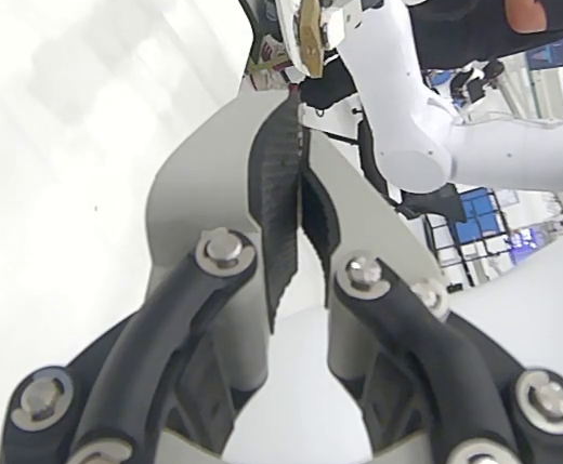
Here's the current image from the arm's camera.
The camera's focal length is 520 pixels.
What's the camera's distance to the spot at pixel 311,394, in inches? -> 18.3 inches
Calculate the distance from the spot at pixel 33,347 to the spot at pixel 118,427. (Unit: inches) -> 10.4 inches
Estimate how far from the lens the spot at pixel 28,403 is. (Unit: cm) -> 7.9 centimeters
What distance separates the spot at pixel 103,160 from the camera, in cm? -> 39.8 centimeters
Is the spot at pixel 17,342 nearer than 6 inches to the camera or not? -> no
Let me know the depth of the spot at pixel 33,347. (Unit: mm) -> 304 millimeters
